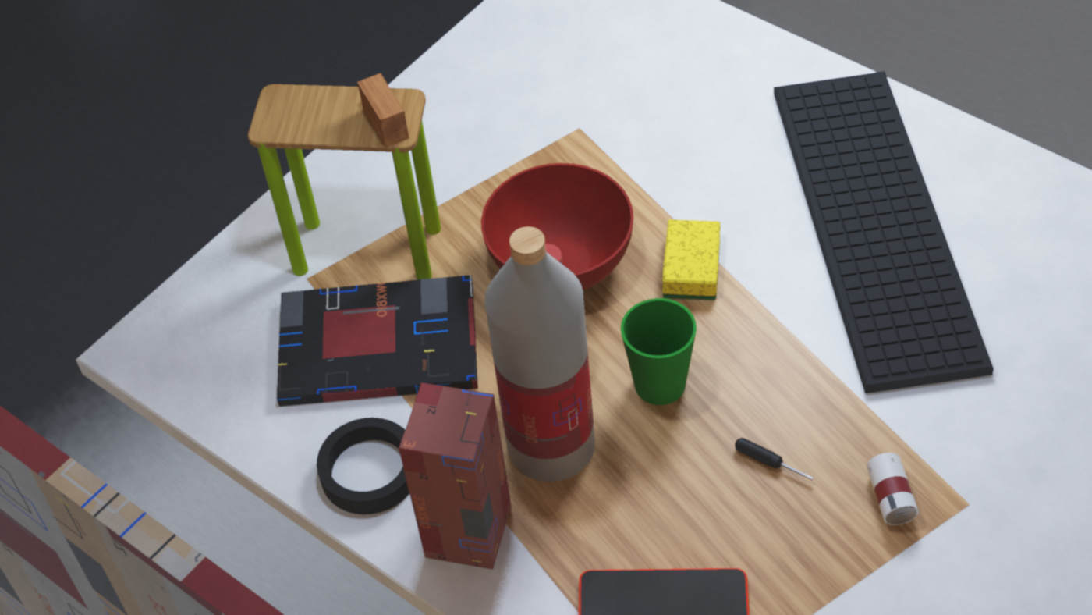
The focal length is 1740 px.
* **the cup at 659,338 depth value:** 1.8 meters
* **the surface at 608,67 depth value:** 2.1 meters
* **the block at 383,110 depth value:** 1.7 meters
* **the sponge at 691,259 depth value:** 1.8 meters
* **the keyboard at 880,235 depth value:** 1.8 meters
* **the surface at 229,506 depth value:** 2.5 meters
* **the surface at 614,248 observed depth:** 1.9 meters
